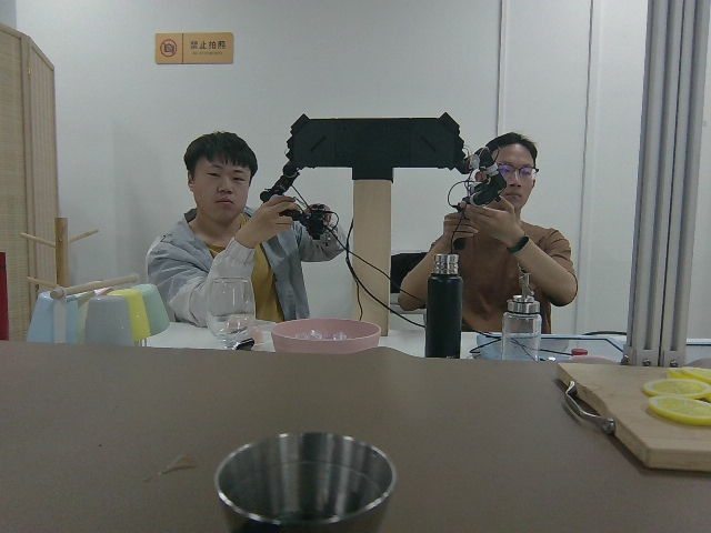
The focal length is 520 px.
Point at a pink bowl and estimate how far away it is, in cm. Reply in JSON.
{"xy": [347, 327], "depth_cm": 98.9}
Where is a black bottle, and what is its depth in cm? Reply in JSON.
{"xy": [442, 319], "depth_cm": 100.6}
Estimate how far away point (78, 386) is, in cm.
55.9
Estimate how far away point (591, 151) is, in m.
2.49
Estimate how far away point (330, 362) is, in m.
0.67
